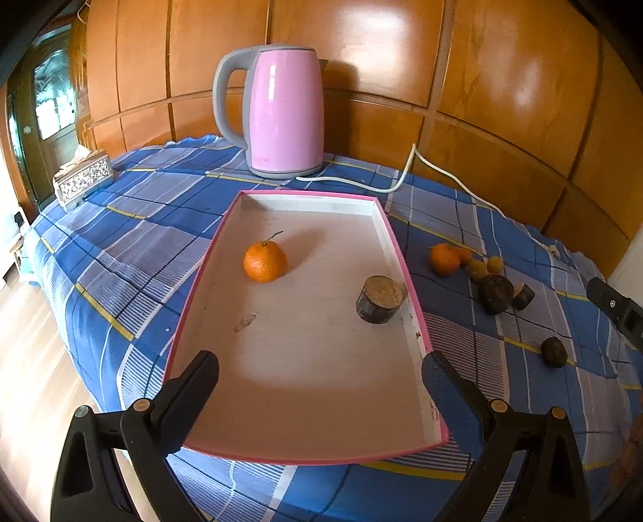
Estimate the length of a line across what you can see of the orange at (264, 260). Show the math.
True size ≈ 3.9 cm
Edges: (244, 270), (283, 252)
Size in pixels = √((283 − 244)² + (270 − 252)²) = 43 px
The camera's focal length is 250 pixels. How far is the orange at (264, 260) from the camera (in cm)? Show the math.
Depth = focal length × true size ÷ size in pixels = 250 × 3.9 ÷ 43 = 22.7 cm
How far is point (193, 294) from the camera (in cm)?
18.4
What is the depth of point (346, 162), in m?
0.47
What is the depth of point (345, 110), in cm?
44.5
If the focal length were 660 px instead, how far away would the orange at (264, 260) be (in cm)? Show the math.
Depth = focal length × true size ÷ size in pixels = 660 × 3.9 ÷ 43 = 59.9 cm
